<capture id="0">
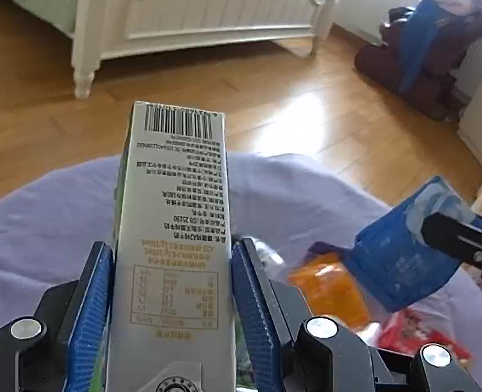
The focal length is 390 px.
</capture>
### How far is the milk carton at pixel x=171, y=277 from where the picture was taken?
Approximately 0.11 m.

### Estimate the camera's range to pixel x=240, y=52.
It's about 2.19 m away.

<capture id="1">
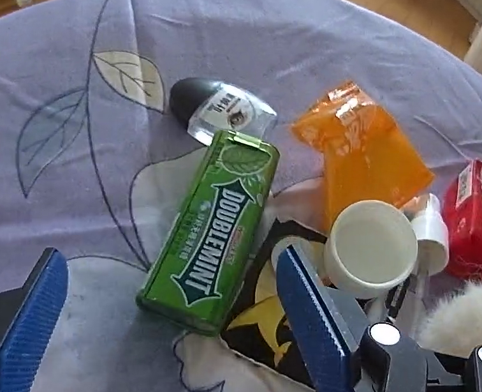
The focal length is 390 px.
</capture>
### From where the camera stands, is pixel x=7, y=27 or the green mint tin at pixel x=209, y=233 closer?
Closer: the green mint tin at pixel x=209, y=233

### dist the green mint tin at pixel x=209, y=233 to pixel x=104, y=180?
I'd say 0.05 m.

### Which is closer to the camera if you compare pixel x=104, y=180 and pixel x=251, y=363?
Pixel x=251, y=363 is in front.

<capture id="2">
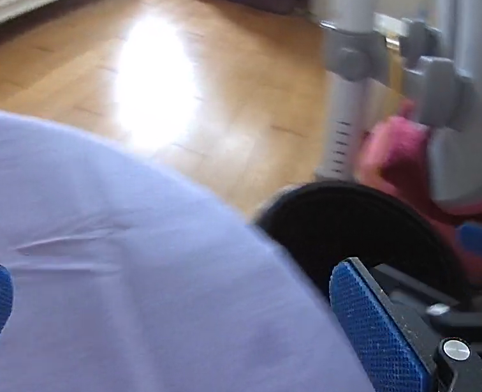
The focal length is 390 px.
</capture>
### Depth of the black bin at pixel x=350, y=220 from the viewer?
Maybe 0.48 m.

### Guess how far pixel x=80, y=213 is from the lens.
0.22 m or so.

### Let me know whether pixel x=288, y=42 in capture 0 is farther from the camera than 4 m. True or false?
false

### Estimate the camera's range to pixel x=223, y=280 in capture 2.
It's about 0.21 m away.

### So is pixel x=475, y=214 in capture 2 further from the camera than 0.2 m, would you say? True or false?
true

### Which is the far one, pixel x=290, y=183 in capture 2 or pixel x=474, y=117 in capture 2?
I think pixel x=290, y=183 in capture 2.

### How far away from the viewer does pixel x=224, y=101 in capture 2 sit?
It's 1.40 m away.

